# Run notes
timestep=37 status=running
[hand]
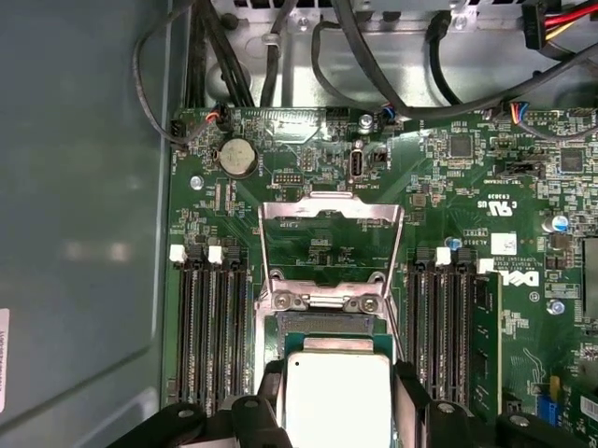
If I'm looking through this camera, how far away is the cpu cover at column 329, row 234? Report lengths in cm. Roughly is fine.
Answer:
20
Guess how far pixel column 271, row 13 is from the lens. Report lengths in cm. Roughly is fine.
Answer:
22
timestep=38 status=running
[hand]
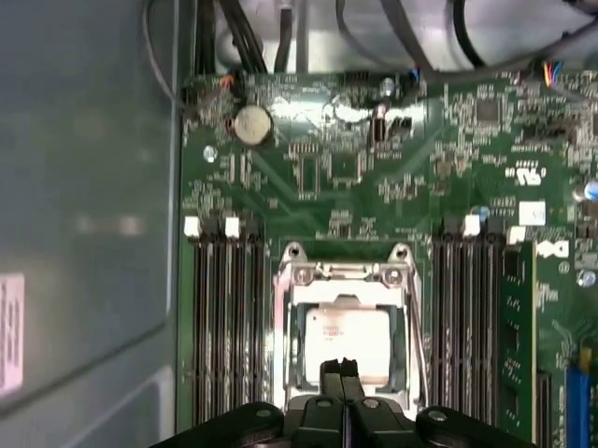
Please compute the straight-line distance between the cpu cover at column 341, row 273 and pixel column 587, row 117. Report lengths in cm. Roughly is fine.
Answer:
15
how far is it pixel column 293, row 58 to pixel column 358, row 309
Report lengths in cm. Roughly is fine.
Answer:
15
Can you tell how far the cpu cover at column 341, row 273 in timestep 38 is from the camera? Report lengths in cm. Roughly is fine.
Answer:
19
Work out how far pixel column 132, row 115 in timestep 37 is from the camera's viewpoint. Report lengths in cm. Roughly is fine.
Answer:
17
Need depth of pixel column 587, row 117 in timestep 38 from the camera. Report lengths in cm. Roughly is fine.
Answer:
19
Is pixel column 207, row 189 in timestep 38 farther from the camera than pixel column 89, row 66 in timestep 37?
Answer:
Yes.
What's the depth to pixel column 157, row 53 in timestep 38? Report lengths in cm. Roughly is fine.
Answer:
18
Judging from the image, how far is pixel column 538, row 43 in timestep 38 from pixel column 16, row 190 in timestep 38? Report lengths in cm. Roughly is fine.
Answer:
25
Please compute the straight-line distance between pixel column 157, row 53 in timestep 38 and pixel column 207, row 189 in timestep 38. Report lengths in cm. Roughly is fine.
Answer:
7
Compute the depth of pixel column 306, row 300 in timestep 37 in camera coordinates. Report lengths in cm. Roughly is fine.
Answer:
19
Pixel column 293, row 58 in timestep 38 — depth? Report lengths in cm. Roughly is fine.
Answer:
21
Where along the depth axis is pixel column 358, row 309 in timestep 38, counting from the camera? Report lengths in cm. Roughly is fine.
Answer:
19
